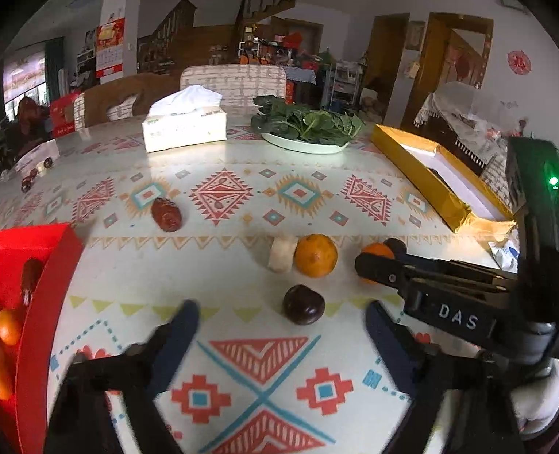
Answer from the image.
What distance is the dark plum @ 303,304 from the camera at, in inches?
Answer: 5.3 in.
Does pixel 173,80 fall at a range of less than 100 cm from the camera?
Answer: Yes.
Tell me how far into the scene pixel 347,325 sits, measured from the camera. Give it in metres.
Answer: 0.147 m.
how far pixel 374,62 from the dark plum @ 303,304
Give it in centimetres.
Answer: 398.6 cm.
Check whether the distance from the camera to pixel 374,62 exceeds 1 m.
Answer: Yes.
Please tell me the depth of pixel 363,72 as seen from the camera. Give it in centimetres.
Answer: 294.1 cm.
